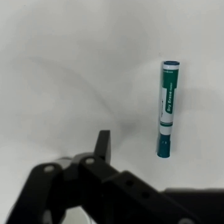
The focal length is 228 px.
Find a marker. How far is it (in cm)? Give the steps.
Pixel: (168, 105)
Opposite edges: (160, 157), (171, 60)
Apparent span = √((171 - 160)² + (157 - 60)²) = 98 px
True span ≈ 13.0 cm
Depth = focal length × true span / apparent span = 228 × 13.0 / 98 = 30.2 cm
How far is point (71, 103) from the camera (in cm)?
29.2
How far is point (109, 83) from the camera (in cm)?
28.6
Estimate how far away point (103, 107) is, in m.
0.296
